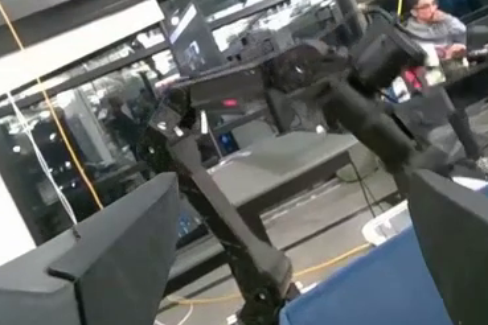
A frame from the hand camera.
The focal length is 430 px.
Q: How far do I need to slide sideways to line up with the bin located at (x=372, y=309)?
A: right by 3.2 in
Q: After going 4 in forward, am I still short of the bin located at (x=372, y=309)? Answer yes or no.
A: yes
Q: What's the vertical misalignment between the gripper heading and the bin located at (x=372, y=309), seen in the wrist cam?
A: down by 8.7 in
